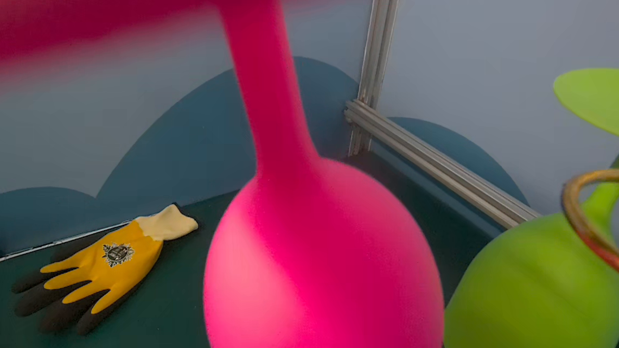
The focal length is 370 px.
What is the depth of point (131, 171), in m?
0.655
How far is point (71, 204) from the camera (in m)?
0.635
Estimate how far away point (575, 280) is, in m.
0.192
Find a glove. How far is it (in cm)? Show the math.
Position in the image: (82, 286)
Edges: (45, 313), (176, 206)
Size in the image = √((176 - 45)² + (313 - 206)²) = 169 px
Real size ≈ 23.4 cm
Depth = focal length · real size / size in the image = 370 · 23.4 / 169 = 51.2 cm
